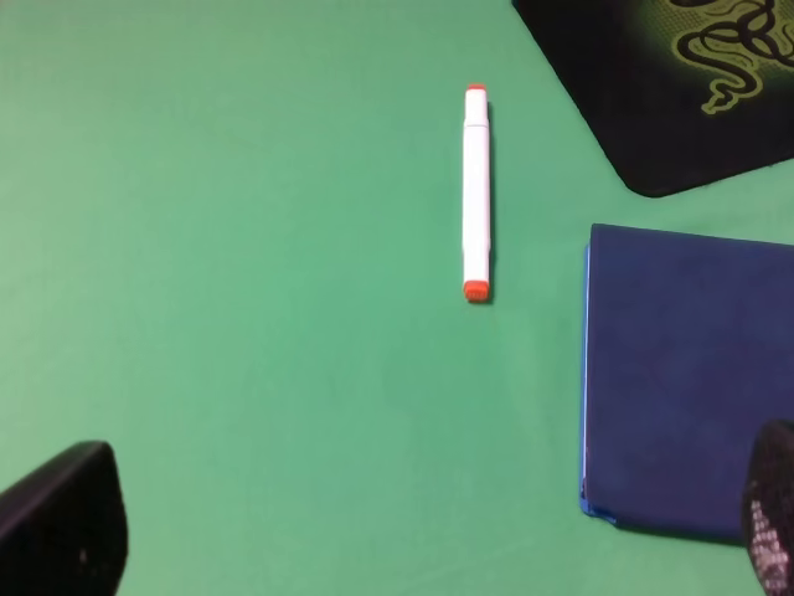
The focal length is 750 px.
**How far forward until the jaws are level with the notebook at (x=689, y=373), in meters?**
0.225 m

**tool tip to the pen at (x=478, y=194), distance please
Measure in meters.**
0.322 m

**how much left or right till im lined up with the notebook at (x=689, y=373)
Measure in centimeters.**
right 13.8 cm

